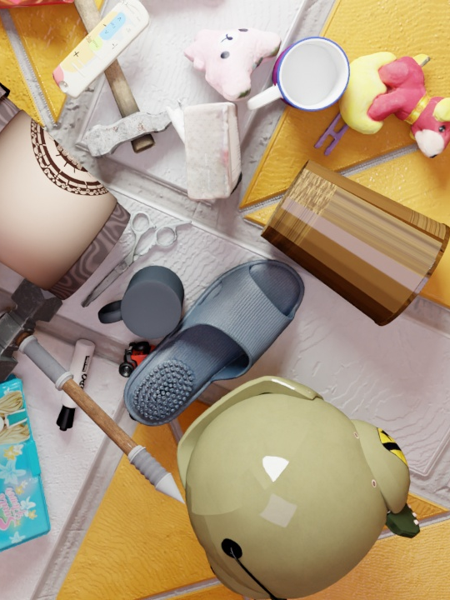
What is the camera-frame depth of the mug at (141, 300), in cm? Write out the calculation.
Opposite edges: (161, 266), (105, 323)
True span across the view ~ 9.7 cm
Apparent span = sqrt((161 - 105)**2 + (323 - 266)**2) = 80 px
Focal length ~ 760 px
Depth = focal length * true span / apparent span = 760 * 9.7 / 80 = 92.1 cm
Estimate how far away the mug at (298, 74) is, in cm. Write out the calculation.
Opposite edges: (248, 100), (338, 100)
True span across the view ~ 9.8 cm
Apparent span = 338 - 248 = 90 px
Depth = focal length * true span / apparent span = 760 * 9.8 / 90 = 82.8 cm
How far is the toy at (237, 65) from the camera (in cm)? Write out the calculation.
Opposite edges: (184, 51), (279, 51)
True span across the view ~ 10.5 cm
Apparent span = 279 - 184 = 95 px
Depth = focal length * true span / apparent span = 760 * 10.5 / 95 = 84.0 cm
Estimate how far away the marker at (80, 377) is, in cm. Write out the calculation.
Opposite edges: (86, 339), (62, 431)
True span across the view ~ 12.2 cm
Apparent span = sqrt((86 - 62)**2 + (431 - 339)**2) = 95 px
Depth = focal length * true span / apparent span = 760 * 12.2 / 95 = 97.6 cm
